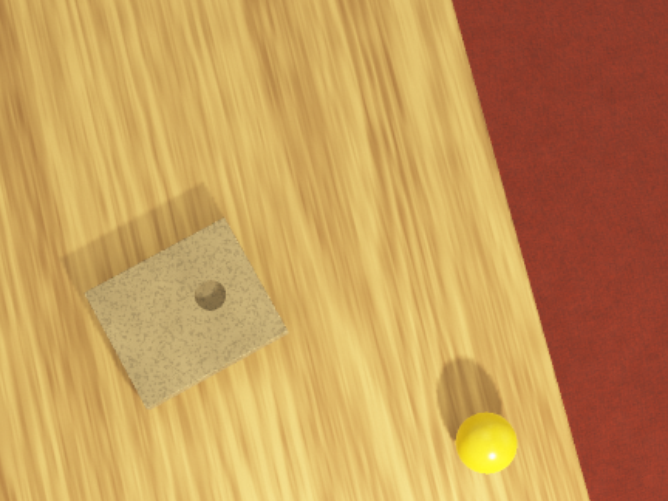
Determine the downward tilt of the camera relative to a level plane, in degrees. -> 78
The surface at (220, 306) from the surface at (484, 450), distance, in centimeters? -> 21.2
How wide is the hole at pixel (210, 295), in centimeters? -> 2.2
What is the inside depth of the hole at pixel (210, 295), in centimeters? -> 0.7
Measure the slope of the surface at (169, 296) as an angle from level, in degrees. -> 0
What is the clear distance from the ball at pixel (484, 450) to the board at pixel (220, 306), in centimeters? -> 13.9
